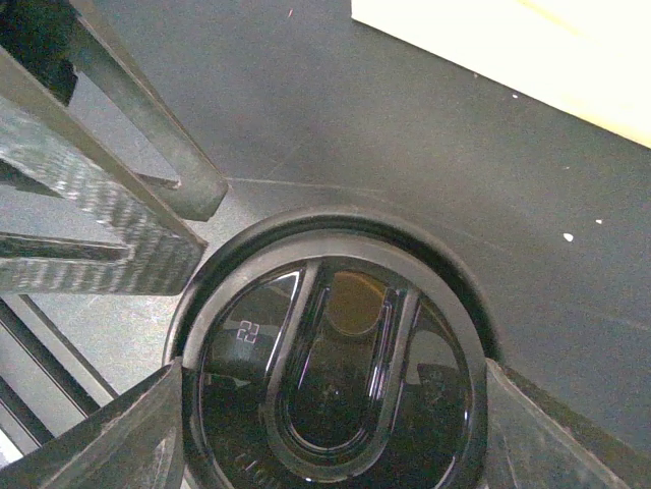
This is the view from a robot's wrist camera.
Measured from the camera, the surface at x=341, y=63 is 22 cm away.
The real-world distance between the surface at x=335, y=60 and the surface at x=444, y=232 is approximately 11 cm.
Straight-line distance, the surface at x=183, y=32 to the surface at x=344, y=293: 22 cm.
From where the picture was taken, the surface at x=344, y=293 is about 9 cm away.
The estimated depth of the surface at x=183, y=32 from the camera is 24 cm.
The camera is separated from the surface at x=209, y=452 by 9 cm.
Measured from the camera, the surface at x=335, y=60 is 22 cm away.
